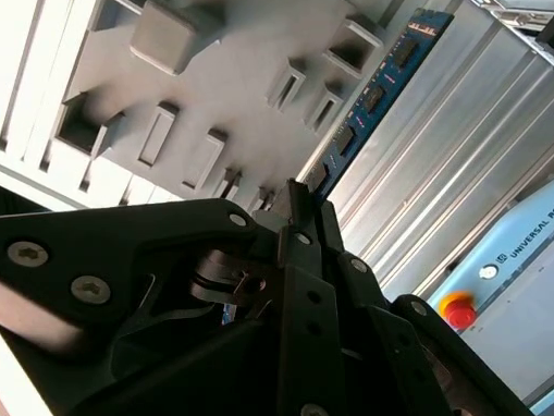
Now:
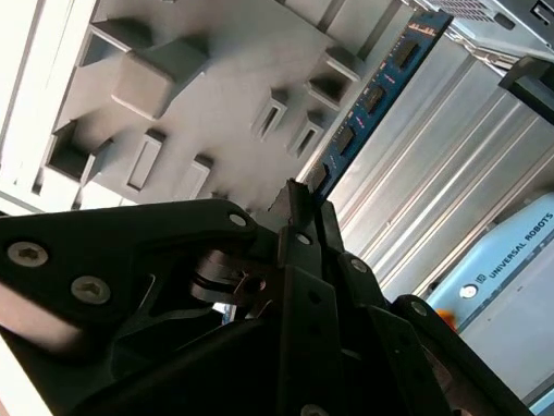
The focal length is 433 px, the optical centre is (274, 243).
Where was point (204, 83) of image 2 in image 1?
[219, 52]
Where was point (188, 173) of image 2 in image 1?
[202, 148]
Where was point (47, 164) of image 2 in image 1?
[56, 136]
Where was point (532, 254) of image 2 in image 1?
out of view
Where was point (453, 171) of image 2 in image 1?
[474, 147]
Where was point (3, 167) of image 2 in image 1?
[10, 143]
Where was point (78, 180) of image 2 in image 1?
[89, 153]
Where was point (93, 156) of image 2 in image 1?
[104, 127]
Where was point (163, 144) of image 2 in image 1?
[176, 117]
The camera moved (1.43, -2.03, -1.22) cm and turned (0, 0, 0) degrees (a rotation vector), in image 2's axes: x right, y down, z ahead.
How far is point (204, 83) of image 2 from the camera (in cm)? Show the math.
Same point in image 1: (219, 52)
Lens distortion: small
Without the rotation = (219, 52) rotated by (0, 0, 0) degrees = (219, 52)
Shift in y = 52 - 83 = -31 px
Pixels from centre = 52 - 243 = -191 px
Depth = (focal length * move down - pixels from centre * move ahead) / shift = (433 * (-2.03) - (-191) * (-1.22)) / (-31) = (-878.99 - 233.02) / (-31) = -1112.01 / (-31) = 35.9 cm
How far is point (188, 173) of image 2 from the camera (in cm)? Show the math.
Same point in image 1: (202, 148)
Lens distortion: small
Without the rotation = (202, 148) rotated by (0, 0, 0) degrees = (202, 148)
Shift in y = 148 - 173 = -25 px
Pixels from centre = 148 - 243 = -95 px
Depth = (focal length * move down - pixels from centre * move ahead) / shift = (433 * (-2.03) - (-95) * (-1.22)) / (-25) = (-878.99 - 115.9) / (-25) = -994.89 / (-25) = 39.8 cm
